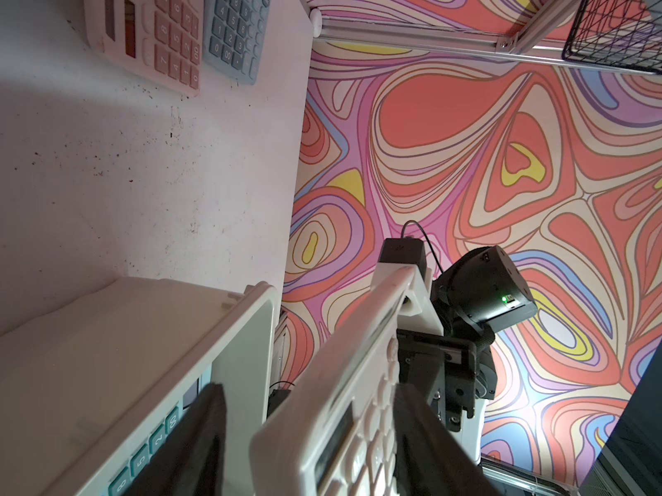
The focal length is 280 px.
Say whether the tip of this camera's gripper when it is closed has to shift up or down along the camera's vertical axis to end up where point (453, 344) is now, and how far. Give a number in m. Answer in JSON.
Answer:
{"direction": "down", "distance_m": 0.028}

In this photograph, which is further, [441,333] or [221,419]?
[441,333]

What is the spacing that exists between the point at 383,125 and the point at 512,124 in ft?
0.954

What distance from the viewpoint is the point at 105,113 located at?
0.699 feet

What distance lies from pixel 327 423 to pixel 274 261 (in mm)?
589

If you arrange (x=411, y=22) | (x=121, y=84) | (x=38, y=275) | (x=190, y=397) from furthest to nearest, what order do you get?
(x=411, y=22) → (x=190, y=397) → (x=121, y=84) → (x=38, y=275)

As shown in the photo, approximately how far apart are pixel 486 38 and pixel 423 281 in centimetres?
65.1

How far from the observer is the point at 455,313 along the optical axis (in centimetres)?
29.0

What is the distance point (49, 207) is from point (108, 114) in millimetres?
80

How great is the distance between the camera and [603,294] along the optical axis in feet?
2.216

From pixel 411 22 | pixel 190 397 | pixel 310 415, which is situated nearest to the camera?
pixel 310 415

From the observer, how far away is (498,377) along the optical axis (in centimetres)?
77.8

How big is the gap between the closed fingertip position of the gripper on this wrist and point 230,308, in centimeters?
12.4

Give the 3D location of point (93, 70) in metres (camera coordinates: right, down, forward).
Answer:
(-0.175, -0.123, 0.199)

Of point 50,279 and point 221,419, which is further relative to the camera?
point 50,279

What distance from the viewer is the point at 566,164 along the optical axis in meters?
0.637

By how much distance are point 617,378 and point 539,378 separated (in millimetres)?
169

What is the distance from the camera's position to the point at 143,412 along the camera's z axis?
0.400 feet

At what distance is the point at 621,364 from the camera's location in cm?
70.2

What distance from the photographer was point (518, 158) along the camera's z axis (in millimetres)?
653

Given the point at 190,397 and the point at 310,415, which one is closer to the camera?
the point at 310,415

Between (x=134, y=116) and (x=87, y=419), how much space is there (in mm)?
223

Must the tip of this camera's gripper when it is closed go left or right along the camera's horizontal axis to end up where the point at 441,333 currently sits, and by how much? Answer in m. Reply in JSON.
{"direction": "right", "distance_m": 0.101}

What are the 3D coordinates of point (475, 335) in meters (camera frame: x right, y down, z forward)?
(0.152, 0.086, 0.297)

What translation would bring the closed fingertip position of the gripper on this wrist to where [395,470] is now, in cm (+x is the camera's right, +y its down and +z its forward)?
(3.6, 6.2, 5.4)

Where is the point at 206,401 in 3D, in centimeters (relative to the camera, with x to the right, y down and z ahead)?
(-3.7, 4.3, 8.3)

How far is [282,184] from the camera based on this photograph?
611 mm
